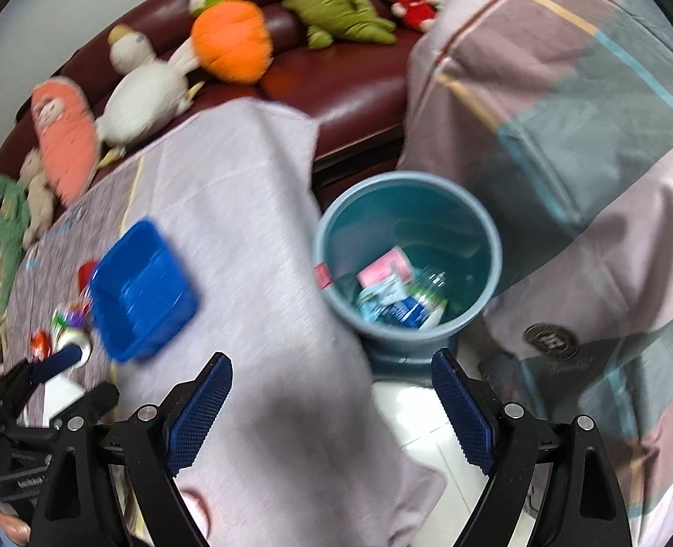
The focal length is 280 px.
What's the camera depth reading for pixel 379,460?
A) 0.234 m
B) 0.076 m
C) 0.133 m
D) 0.409 m
Answer: A
How far away does pixel 181,321 sit from the point where this was shot?
A) 0.255 m
B) 0.427 m
C) 0.714 m
Answer: A
Quick sanity check: pixel 294,319 more than 0.36 m out from the camera?
A) Yes
B) No
Answer: B
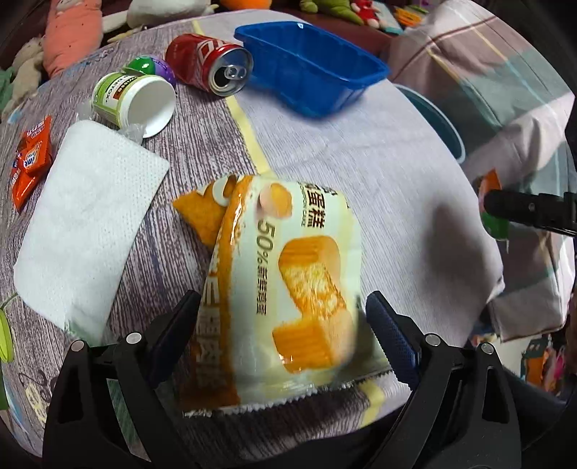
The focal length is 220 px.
What's the camera depth reading for pixel 431,257?
A) 0.152 m
B) 0.221 m
C) 0.104 m
D) 0.071 m
Answer: A
How far away does pixel 294,125 sit from the point where this was shot?
A) 0.351 m
B) 0.089 m
C) 0.177 m
D) 0.045 m
Answer: C
Quick sanity check: pixel 292,113 more than 0.14 m out from the camera?
A) Yes
B) No
Answer: A
